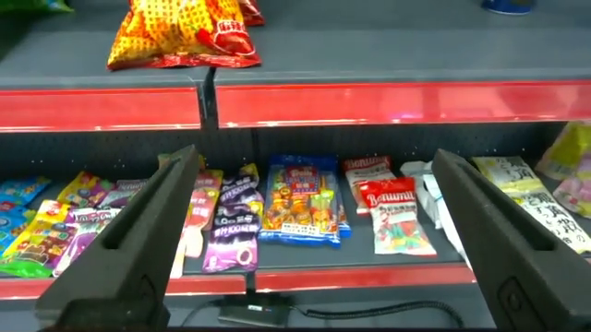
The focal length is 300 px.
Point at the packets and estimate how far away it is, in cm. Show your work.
Pixel: (299, 204)
Edges: (266, 197), (338, 201)
Apparent span = √((338 - 266)² + (201 - 197)²) = 72 px
True span ≈ 15.2 cm
Depth = focal length × true span / apparent span = 300 × 15.2 / 72 = 63.3 cm
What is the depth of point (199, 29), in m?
0.281
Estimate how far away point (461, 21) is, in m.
0.394
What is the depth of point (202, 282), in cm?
56.8
